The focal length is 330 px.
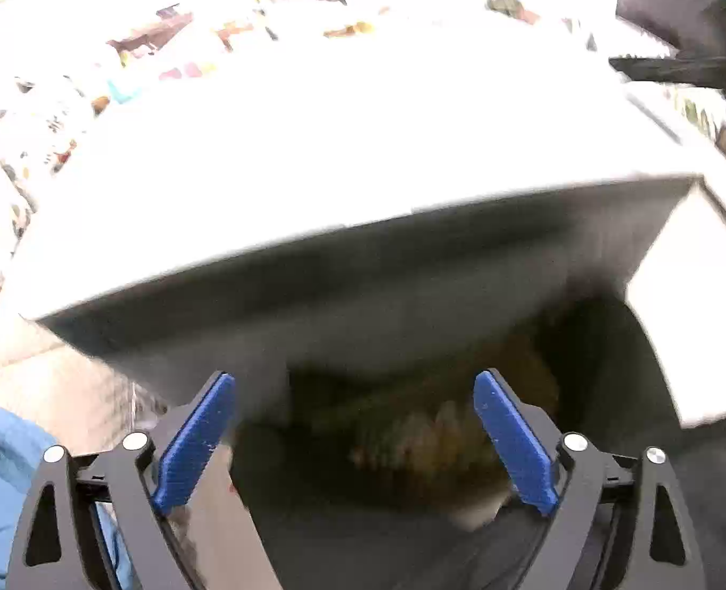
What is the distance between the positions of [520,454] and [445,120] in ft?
0.74

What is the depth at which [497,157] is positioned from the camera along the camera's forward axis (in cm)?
19.0

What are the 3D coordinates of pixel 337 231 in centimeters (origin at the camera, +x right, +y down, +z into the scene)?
(-1.3, -3.2, 16.5)

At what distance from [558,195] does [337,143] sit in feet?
0.50

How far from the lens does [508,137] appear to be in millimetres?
206

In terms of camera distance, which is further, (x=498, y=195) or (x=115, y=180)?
(x=115, y=180)

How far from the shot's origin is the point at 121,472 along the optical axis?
0.166 ft

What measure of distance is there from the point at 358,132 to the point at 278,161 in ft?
0.20

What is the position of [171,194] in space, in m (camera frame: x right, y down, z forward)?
(-0.127, -0.066, 0.184)

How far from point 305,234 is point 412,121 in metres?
0.13

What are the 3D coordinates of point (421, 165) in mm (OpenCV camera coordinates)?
(35, -78, 185)

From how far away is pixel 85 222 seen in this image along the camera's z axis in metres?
0.18

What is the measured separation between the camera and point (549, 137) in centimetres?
20.9

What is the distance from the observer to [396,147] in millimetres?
196

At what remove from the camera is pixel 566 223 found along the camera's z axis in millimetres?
211

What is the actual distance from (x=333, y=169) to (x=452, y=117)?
112 mm

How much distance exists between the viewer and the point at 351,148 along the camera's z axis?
197 mm

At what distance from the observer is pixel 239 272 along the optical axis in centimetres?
16.8

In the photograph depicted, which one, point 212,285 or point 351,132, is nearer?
point 212,285

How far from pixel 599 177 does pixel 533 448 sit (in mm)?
214
